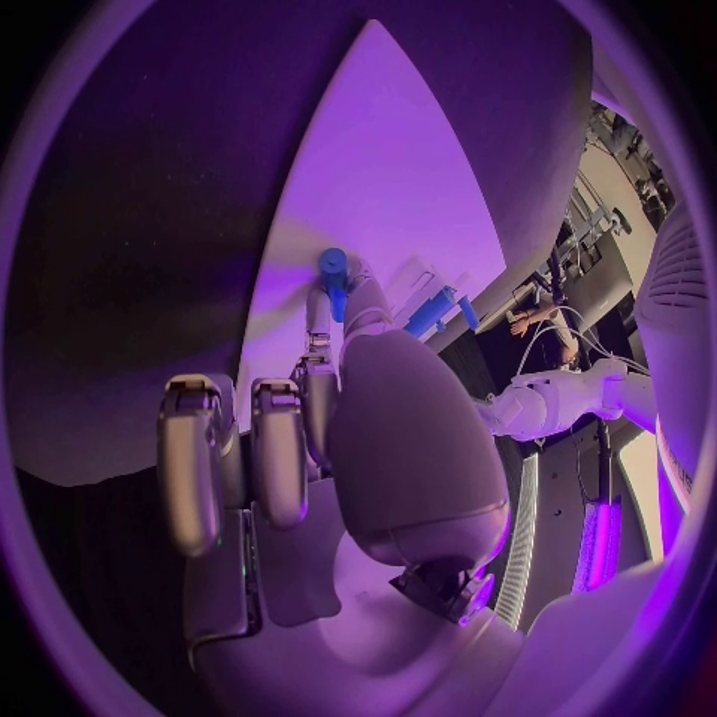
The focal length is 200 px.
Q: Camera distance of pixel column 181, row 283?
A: 2.8 in.
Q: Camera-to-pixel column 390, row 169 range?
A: 3.0 in.
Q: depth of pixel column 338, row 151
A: 2.4 in.
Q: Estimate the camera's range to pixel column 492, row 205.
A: 5.0 in.
